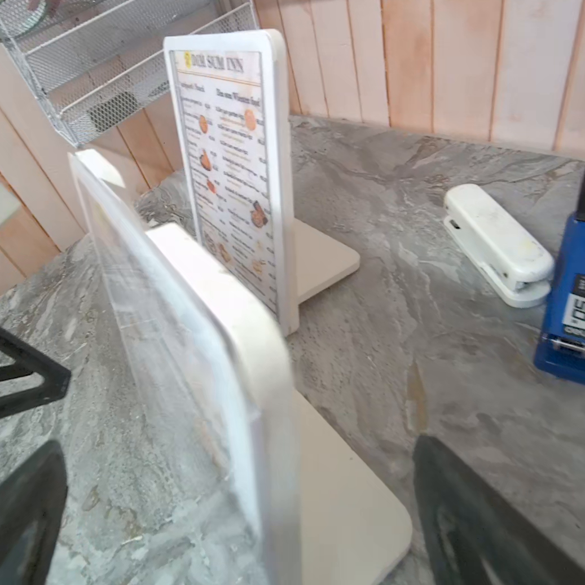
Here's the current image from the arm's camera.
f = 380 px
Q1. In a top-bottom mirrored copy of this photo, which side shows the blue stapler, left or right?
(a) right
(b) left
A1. a

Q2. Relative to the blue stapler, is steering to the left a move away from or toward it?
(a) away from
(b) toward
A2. a

